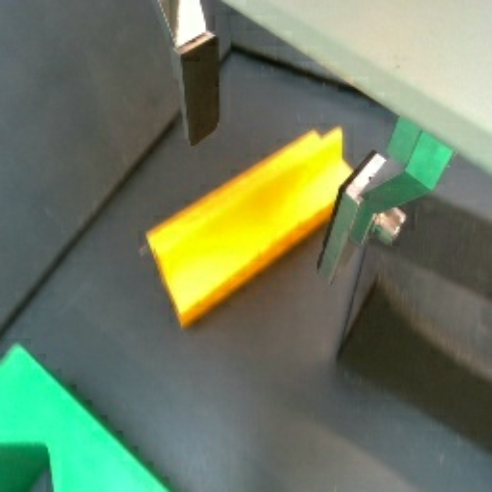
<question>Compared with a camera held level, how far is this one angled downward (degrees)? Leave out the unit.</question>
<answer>54</answer>
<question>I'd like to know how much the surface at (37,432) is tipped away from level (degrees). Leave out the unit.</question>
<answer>1</answer>
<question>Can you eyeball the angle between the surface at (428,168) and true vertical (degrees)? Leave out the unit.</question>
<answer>8</answer>
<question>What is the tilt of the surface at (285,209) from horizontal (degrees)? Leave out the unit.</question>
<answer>17</answer>
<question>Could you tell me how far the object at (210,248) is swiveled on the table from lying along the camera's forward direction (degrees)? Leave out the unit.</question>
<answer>57</answer>
